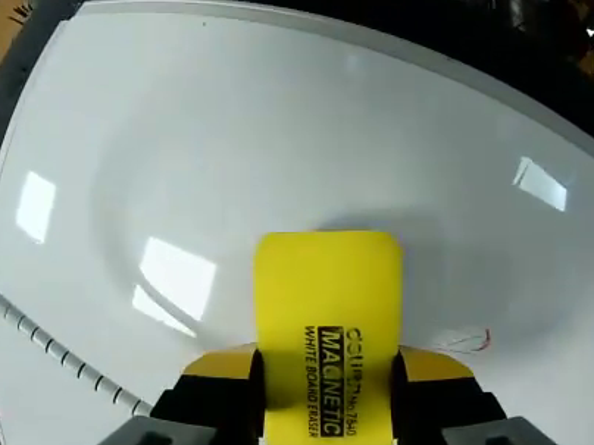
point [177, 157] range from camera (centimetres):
16.4
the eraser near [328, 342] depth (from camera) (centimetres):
9.0
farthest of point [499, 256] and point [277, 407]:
point [499, 256]
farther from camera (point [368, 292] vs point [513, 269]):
point [513, 269]
